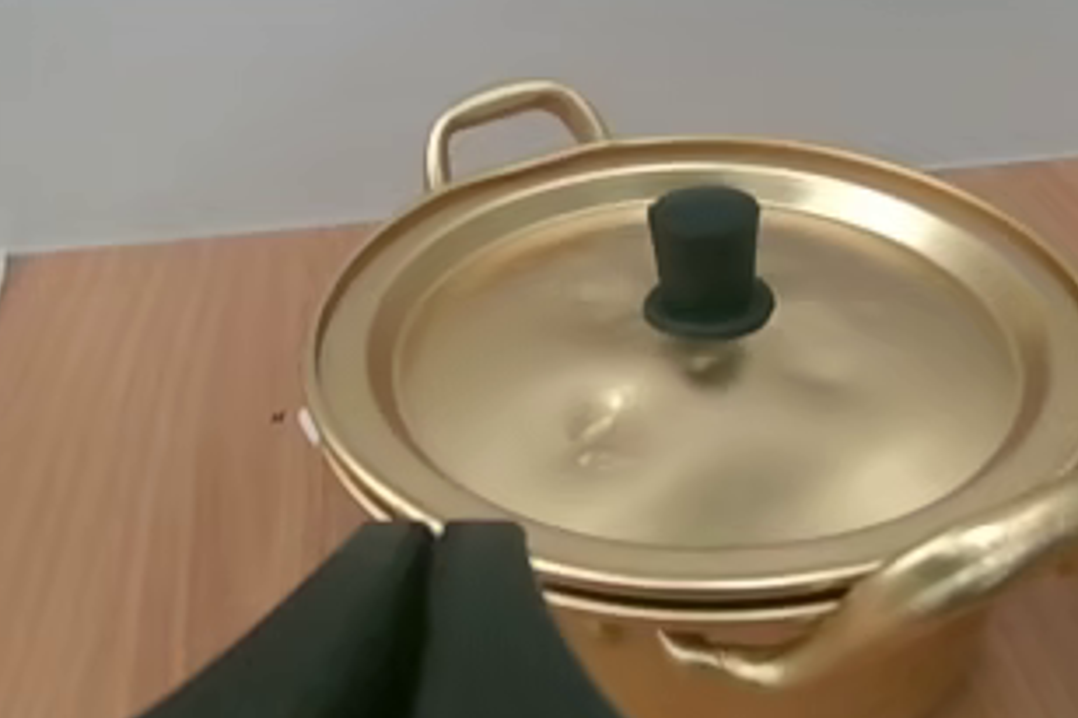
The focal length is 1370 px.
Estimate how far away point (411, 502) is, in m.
0.246
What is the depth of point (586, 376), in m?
0.277
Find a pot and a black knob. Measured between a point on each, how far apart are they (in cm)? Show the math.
Pot: pixel (782, 394), depth ≈ 26.8 cm
Black knob: pixel (712, 295), depth ≈ 28.1 cm
Gap across the image ≈ 2.3 cm
Depth gap = 28.1 - 26.8 = 1.3 cm
Distance = √(gap across the image² + depth gap²) = √(2.3² + 1.3²) = 2.6 cm
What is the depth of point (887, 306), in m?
0.298
